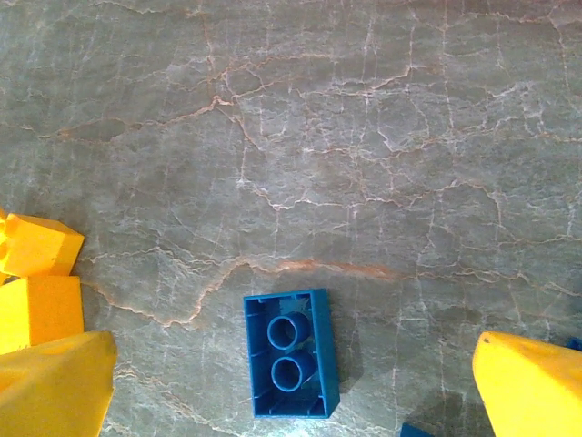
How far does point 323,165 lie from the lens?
0.174 meters

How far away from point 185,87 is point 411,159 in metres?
0.141

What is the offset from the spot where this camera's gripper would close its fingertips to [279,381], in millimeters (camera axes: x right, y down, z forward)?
(-6, 31, 48)

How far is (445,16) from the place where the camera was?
0.165 metres

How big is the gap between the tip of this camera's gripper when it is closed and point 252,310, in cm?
6.2

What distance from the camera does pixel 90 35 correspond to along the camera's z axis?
0.255 m

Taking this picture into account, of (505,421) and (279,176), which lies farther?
(279,176)

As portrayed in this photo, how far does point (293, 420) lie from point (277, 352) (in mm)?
32

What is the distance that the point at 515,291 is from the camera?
5.37 inches

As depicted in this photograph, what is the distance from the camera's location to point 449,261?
0.481ft

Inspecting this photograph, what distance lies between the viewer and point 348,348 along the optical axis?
0.507ft

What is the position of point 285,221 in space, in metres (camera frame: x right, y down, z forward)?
(-0.004, 0.003, 0.176)

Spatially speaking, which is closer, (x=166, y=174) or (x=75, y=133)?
(x=166, y=174)

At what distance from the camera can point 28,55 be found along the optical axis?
278 mm

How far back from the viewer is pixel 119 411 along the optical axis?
0.625 ft

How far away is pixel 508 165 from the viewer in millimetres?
145

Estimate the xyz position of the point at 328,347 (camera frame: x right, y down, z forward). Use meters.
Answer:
(0.014, 0.054, 0.147)

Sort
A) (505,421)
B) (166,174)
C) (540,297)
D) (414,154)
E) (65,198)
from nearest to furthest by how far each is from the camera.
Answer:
(505,421), (540,297), (414,154), (166,174), (65,198)

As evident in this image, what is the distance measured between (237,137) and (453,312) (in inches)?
5.33

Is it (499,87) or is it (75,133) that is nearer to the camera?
(499,87)

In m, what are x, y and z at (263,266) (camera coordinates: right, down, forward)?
(-0.016, 0.025, 0.176)

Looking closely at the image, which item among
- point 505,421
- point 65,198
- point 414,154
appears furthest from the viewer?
point 65,198

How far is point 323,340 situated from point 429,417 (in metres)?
0.052

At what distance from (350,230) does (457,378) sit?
0.073m

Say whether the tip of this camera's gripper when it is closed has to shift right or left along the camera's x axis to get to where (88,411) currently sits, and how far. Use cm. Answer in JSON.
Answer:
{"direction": "left", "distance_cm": 4.8}

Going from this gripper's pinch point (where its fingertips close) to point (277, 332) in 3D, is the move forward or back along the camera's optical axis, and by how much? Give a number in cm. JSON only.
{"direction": "forward", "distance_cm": 5.5}

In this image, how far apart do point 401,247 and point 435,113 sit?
6.2 centimetres
